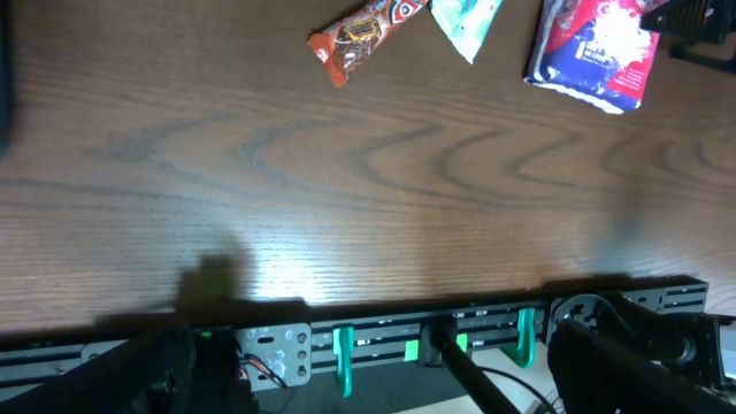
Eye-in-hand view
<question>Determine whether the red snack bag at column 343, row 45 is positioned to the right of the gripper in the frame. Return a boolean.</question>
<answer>False</answer>
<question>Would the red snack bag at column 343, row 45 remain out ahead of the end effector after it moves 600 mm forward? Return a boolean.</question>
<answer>False</answer>
